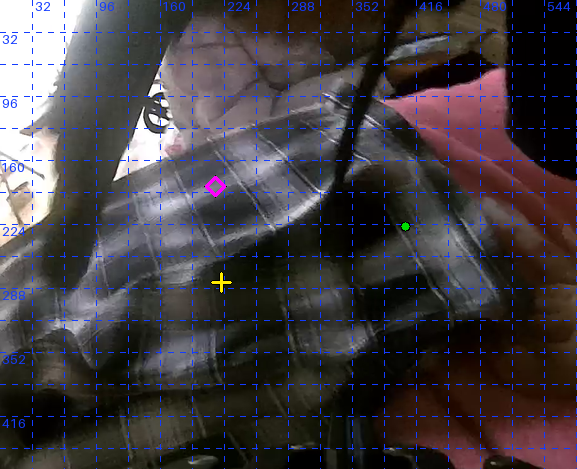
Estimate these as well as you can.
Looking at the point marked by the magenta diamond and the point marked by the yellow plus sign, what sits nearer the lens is the point marked by the yellow plus sign.
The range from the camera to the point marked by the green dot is nine inches.
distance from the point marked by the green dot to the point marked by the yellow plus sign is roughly four inches
